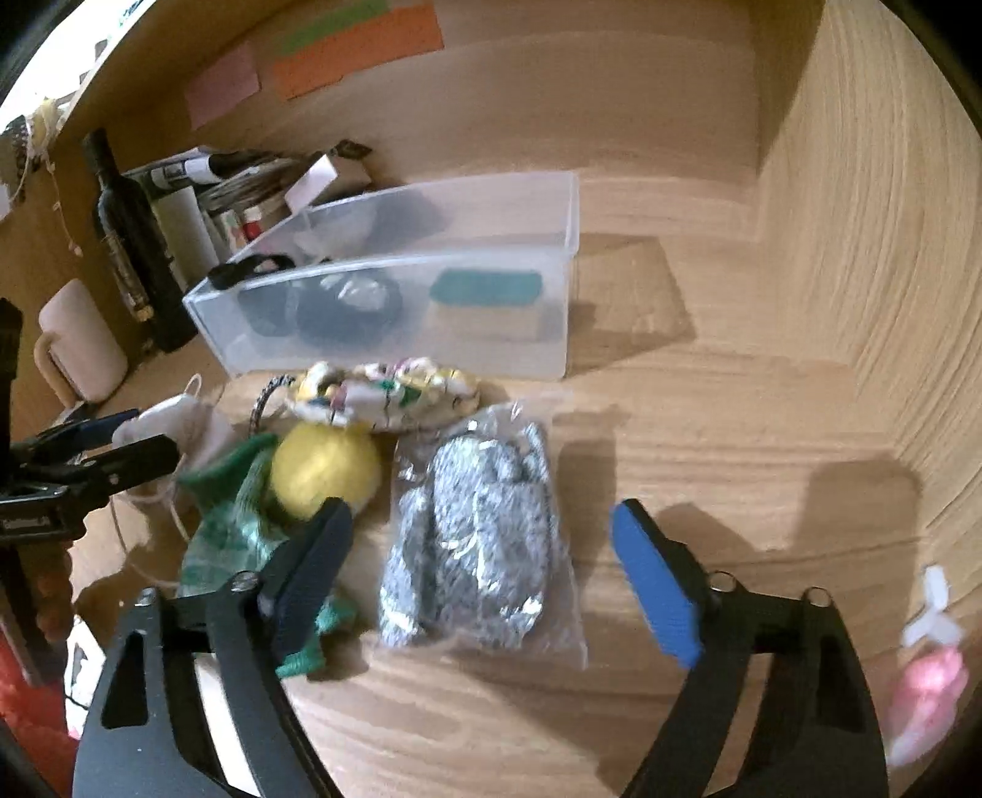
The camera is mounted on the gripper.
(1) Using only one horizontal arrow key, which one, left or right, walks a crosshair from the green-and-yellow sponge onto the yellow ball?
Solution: left
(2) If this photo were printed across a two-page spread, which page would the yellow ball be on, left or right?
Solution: left
